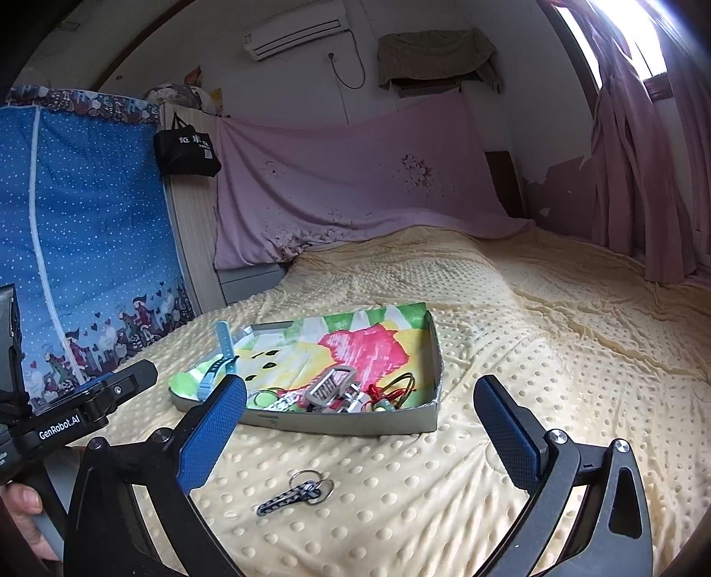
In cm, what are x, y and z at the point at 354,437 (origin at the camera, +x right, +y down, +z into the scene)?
(-0.3, 13.3, 23.9)

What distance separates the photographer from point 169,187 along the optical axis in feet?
3.646

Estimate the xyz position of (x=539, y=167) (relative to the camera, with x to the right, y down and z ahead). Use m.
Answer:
(0.998, -0.724, 1.122)

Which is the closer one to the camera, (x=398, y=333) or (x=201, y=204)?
(x=398, y=333)

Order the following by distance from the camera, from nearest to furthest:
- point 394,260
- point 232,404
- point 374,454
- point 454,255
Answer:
point 232,404 → point 374,454 → point 454,255 → point 394,260

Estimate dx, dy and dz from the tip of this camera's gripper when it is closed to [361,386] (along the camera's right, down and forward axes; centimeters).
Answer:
(0.4, 6.6, 18.3)

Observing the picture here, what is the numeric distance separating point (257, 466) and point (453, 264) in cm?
71.4

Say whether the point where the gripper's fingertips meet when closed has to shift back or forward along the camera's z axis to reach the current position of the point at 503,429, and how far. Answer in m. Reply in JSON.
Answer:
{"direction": "back", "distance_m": 0.054}

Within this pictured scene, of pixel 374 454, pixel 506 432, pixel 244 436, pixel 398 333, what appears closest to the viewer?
pixel 506 432

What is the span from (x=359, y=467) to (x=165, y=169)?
57.54 inches

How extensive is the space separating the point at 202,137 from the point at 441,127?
1403 mm

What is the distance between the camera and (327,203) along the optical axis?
4.859 feet

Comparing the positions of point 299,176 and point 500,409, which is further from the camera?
point 299,176

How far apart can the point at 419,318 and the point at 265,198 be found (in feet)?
4.662

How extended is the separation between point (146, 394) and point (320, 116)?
1824 millimetres

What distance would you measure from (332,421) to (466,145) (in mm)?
1715

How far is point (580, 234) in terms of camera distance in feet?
2.942

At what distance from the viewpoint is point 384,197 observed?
59.67 inches

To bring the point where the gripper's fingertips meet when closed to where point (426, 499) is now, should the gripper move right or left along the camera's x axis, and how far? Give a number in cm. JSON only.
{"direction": "right", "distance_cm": 4.7}

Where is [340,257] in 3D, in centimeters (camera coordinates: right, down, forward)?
(-7.7, -19.2, 123.3)

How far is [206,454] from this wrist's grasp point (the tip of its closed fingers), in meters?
0.080

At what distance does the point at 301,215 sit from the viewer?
1.455 meters

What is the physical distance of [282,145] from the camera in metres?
1.548

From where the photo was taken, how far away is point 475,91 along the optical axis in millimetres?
1271

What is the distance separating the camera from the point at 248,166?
5.028 feet

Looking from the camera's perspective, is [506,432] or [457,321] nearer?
[506,432]

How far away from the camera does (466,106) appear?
132.5cm
